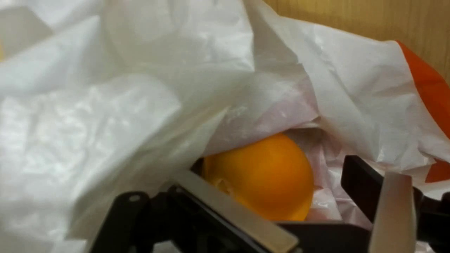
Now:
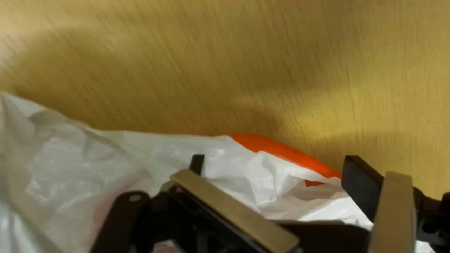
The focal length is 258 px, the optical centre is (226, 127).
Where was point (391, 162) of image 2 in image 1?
out of view
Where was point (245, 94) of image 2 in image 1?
[408, 25]
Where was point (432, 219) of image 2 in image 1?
on the gripper
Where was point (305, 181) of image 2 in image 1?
[439, 162]
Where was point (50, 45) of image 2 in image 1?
out of view
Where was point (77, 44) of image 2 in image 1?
out of view
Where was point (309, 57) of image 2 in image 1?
out of view
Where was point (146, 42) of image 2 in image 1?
out of view
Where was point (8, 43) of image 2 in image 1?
out of view
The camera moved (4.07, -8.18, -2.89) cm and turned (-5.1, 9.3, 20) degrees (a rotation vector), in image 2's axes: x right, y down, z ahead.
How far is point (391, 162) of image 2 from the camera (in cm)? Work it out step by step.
Match in image 1: out of view, so can't triangulate
Estimated depth ≈ 27.1 cm
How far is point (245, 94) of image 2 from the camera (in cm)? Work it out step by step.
Match in image 1: (408, 25)
Lens distortion: small
Without the rotation = (408, 25) rotated by (5.1, -9.3, -20) degrees = (313, -40)
Parallax in y = -40 - 94 = -134 px
Pixels from centre = -40 - 127 = -167 px
Depth = (focal length * move down - pixels from centre * move ahead) / parallax = (258 * (-8.18) - (-167) * (-2.89)) / (-134) = (-2110.44 - 482.63) / (-134) = -2593.07 / (-134) = 19.4 cm
